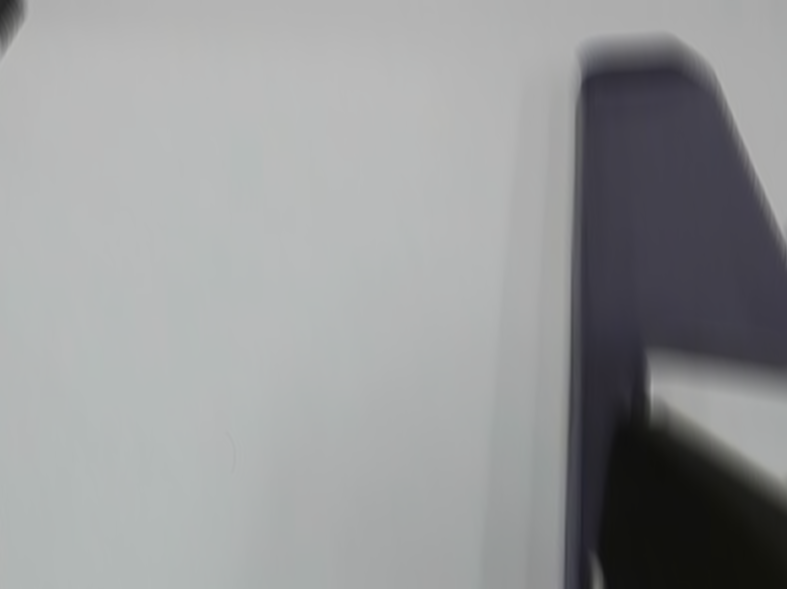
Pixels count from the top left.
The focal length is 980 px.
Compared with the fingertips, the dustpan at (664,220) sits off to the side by 0.203 meters right.
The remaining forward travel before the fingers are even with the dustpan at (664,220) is 0.386 meters.
